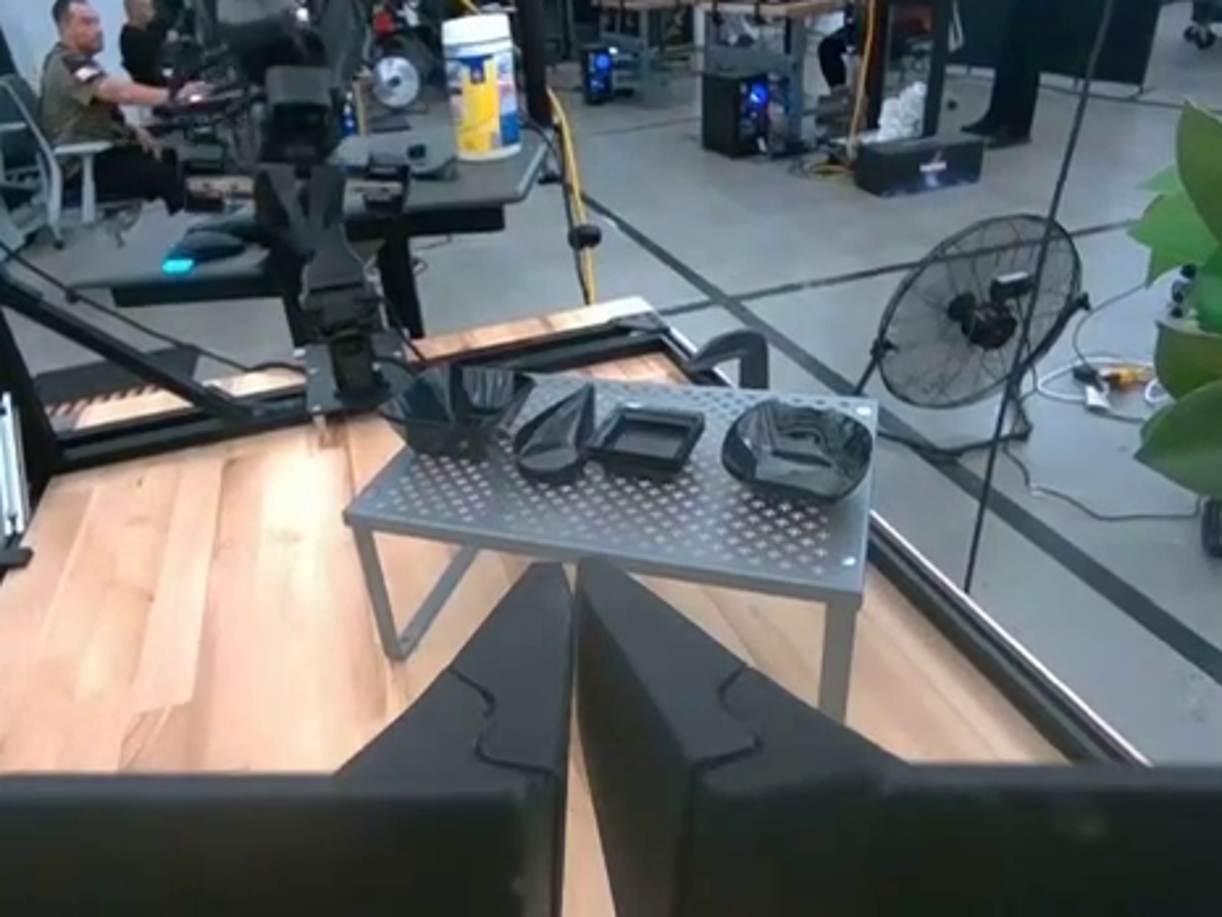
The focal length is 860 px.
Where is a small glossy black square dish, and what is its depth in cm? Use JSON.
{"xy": [647, 434], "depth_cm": 56.3}
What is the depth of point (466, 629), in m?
0.654
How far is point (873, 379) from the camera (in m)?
2.422
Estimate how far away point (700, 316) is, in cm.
309.9
